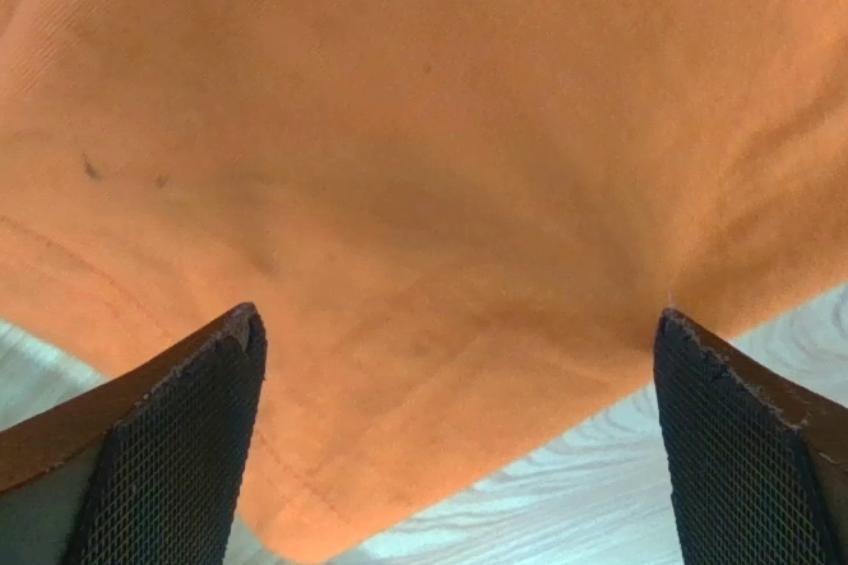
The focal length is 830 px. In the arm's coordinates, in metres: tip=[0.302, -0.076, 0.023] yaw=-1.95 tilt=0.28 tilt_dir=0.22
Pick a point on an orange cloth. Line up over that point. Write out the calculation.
Orange cloth: at (475, 51)
Going straight down, the gripper lands at: (464, 295)
Error right in the picture ≈ 0.001 m
Error up in the picture ≈ 0.049 m
Picture right, in the arm's axes = (cos(yaw), sin(yaw)) = (cos(-1.95), sin(-1.95)) = (-0.370, -0.929)
Picture up, in the arm's axes = (-sin(yaw), cos(yaw)) = (0.929, -0.370)
Move = error right * picture right + error up * picture up = 0.001 * (-0.370, -0.929) + 0.049 * (0.929, -0.370) = (0.045, -0.019) m
New position = tip + move = (0.302, -0.076) + (0.045, -0.019) = (0.347, -0.095) m
Distance to move = sqrt(0.045^2 + (-0.019)^2) = 0.049 m
Lined up already (within 0.02 m)? 0.049 >= 0.02, so no
